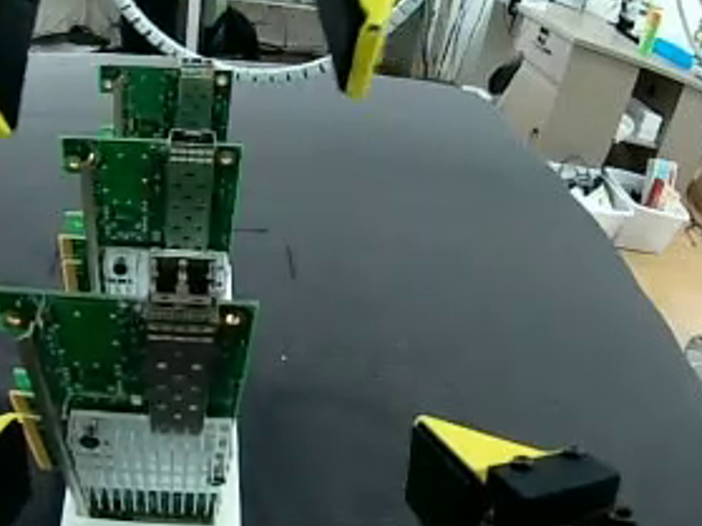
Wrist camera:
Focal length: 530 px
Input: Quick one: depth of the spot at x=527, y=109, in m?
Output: Approximately 1.99 m.
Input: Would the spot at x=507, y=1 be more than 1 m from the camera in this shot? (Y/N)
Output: Y
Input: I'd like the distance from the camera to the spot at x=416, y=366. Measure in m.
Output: Estimated at 0.33 m.
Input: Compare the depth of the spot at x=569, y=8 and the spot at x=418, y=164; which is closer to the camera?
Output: Going with the spot at x=418, y=164.
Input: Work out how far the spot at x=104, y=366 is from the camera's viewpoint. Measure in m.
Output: Somewhere near 0.13 m.
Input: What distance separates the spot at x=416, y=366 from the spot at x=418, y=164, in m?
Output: Best guess: 0.26 m.
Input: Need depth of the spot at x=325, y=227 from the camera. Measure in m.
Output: It's roughly 0.41 m from the lens.
